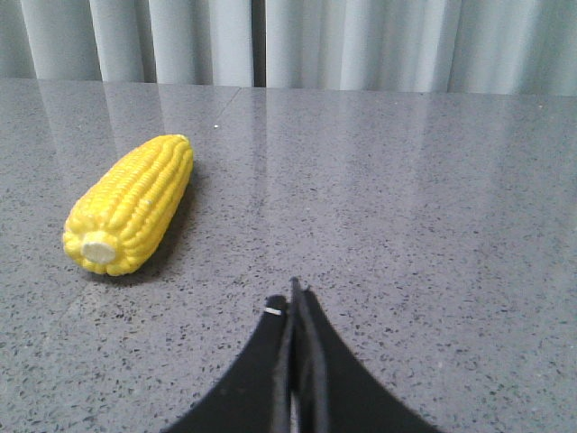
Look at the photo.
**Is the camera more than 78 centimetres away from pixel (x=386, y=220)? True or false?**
false

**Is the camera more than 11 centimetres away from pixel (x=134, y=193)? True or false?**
true

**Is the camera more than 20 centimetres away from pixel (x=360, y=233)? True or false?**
true

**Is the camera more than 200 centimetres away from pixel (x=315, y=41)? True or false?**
false

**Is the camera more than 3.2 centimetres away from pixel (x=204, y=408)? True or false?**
true

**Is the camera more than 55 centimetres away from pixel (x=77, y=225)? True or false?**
false

